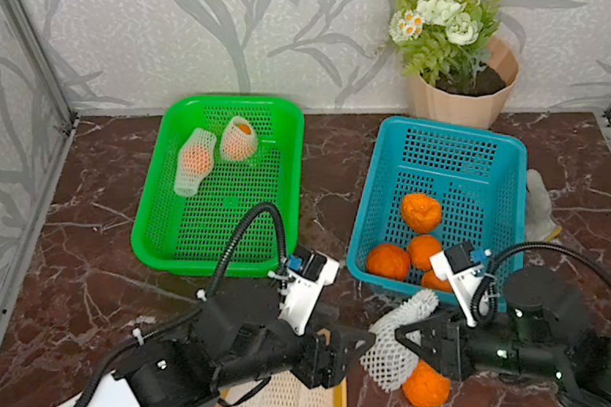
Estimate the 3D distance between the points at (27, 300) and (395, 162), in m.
0.692
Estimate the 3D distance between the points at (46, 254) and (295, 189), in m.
0.456
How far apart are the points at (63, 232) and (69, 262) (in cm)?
6.7
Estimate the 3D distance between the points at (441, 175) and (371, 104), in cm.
24.6
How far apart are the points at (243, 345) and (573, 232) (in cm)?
72.2
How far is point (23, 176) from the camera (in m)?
1.126
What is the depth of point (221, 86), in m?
1.225
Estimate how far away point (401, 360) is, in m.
0.708
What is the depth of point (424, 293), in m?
0.708
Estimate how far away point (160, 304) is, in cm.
95.8
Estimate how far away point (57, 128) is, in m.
1.252
